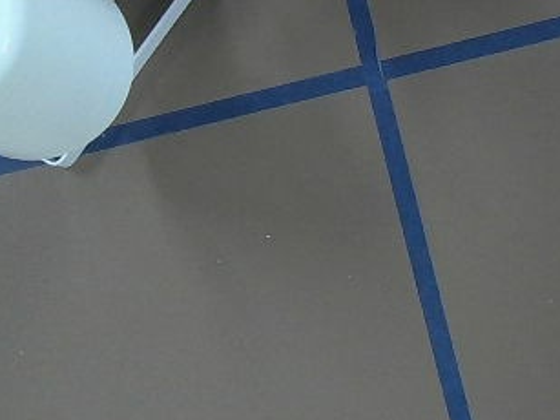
(1) please estimate depth for the spot at pixel (247, 324)
A) 16 inches B) 8 inches
Solution: A) 16 inches
(2) please estimate depth for the spot at pixel (243, 148)
A) 23 inches B) 12 inches C) 16 inches
Solution: C) 16 inches
(3) please estimate depth for the spot at pixel (31, 141)
A) 12 inches B) 8 inches C) 6 inches D) 18 inches
Solution: A) 12 inches
(4) please estimate depth for the spot at pixel (205, 125)
A) 28 inches B) 16 inches
Solution: B) 16 inches
(5) please estimate depth for the spot at pixel (172, 225)
A) 10 inches B) 16 inches
Solution: B) 16 inches
(6) please estimate depth for the spot at pixel (405, 324)
A) 81 inches B) 16 inches C) 47 inches D) 27 inches
Solution: B) 16 inches
(7) Distance of the spot at pixel (436, 258) from camera < 10 inches?
A) Yes B) No
Solution: B) No
(8) Give the 3D distance separating the spot at pixel (247, 324) and the spot at pixel (436, 258).
A) 8 inches B) 4 inches
Solution: B) 4 inches
